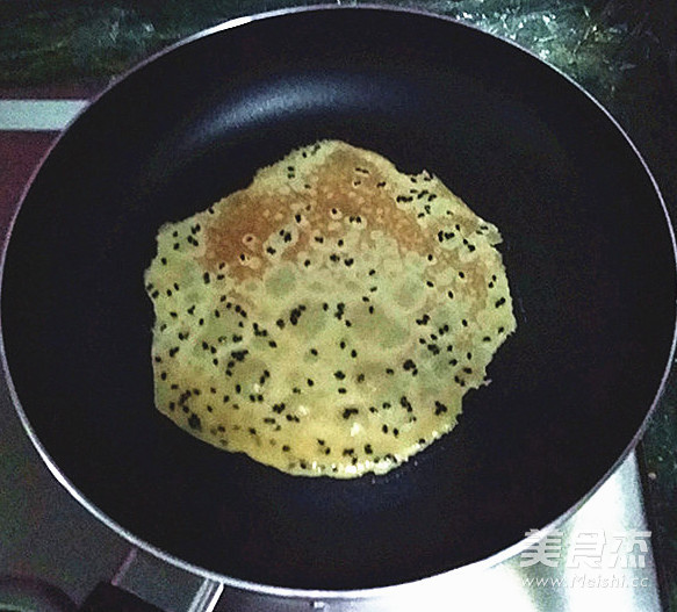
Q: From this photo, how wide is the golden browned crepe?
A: About 15.3 centimetres
